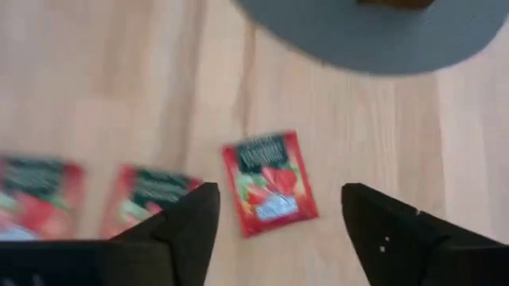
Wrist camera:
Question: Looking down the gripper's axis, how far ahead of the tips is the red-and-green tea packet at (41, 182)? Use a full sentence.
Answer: Ignoring sideways offset, the red-and-green tea packet at (41, 182) is ahead of the fingertips along the tool axis by 2.7 in.

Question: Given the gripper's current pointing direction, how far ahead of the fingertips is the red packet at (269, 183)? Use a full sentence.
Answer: Moving straight along its axis, the tool tip reaches the level of the red packet at (269, 183) after 3.6 in.

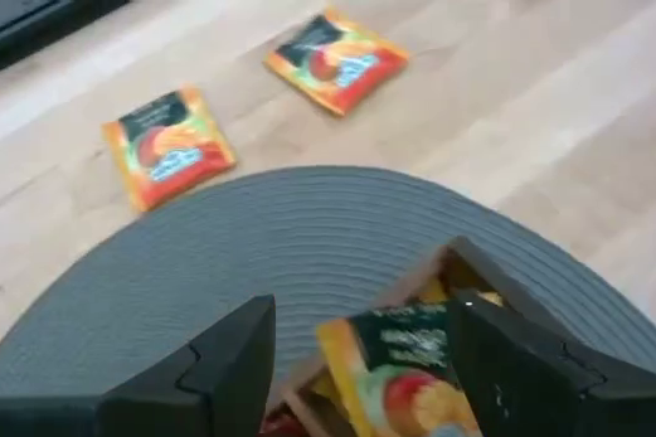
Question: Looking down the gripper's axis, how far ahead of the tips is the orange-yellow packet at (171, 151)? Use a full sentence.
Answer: Ignoring sideways offset, the orange-yellow packet at (171, 151) is ahead of the fingertips along the tool axis by 6.2 in.

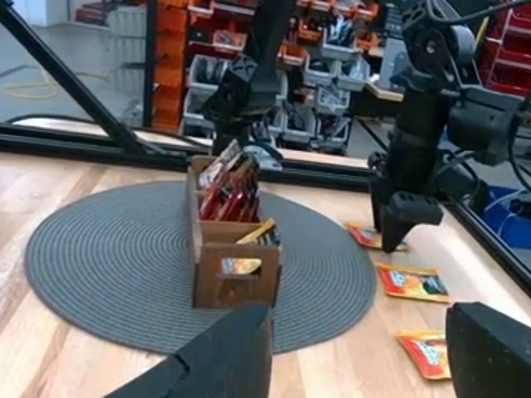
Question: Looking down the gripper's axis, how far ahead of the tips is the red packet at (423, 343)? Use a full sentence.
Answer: Ignoring sideways offset, the red packet at (423, 343) is ahead of the fingertips along the tool axis by 11.2 in.

